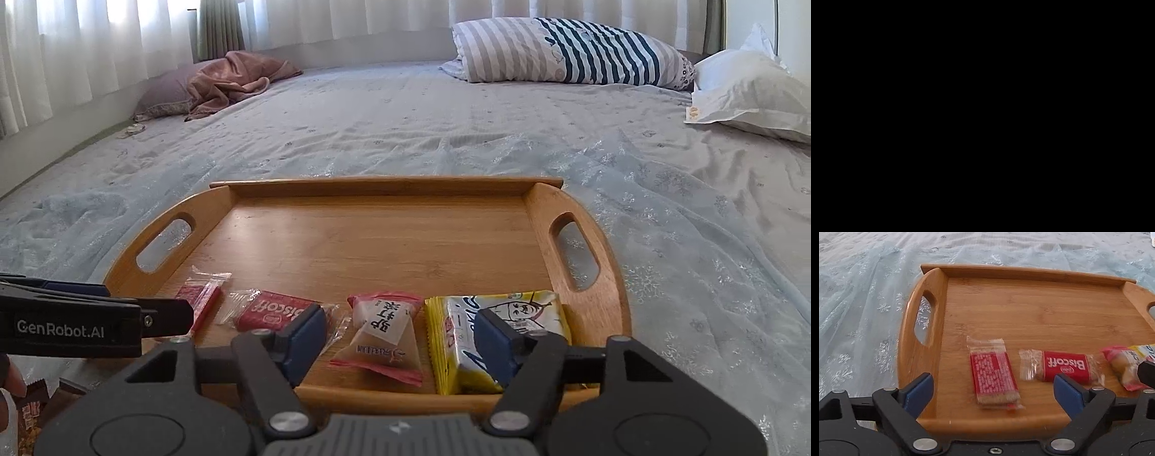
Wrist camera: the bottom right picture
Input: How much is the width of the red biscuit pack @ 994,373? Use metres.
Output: My estimate is 0.035 m.
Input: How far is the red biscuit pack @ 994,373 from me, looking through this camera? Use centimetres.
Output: Estimated at 20.2 cm.
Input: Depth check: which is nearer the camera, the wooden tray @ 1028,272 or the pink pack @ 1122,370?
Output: The pink pack sits closer.
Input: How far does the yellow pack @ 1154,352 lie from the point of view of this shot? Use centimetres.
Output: Somewhere near 23.2 cm.
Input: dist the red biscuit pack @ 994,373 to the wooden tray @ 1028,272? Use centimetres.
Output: About 19.5 cm, straight-line.
